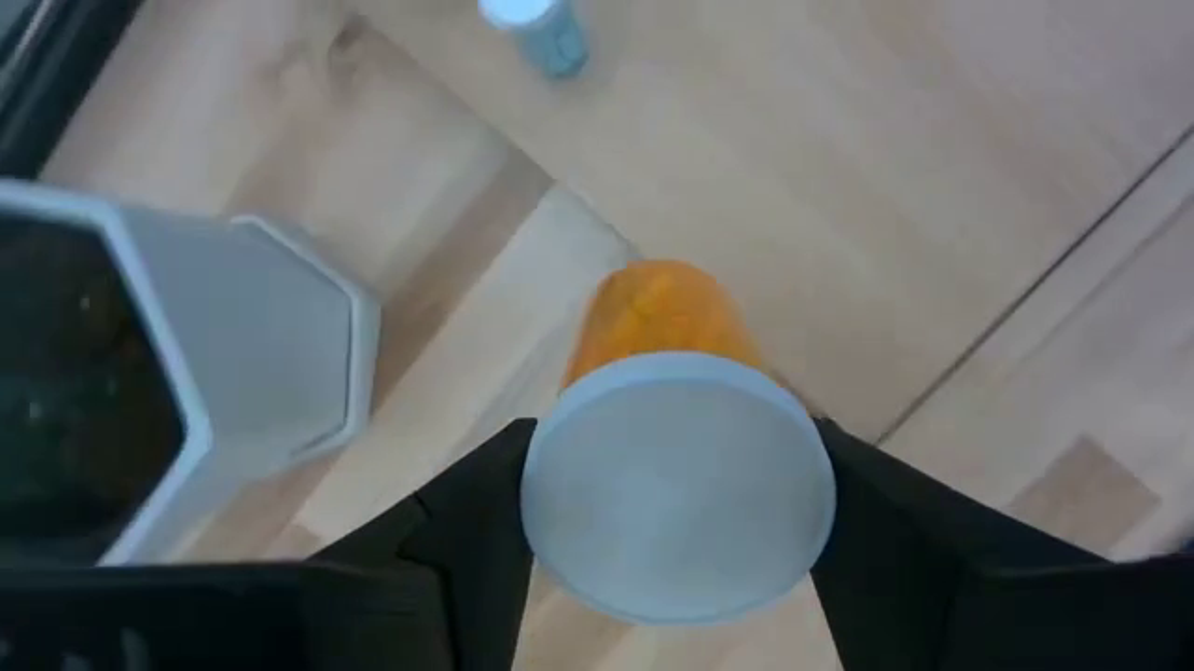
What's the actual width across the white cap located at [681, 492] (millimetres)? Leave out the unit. 44
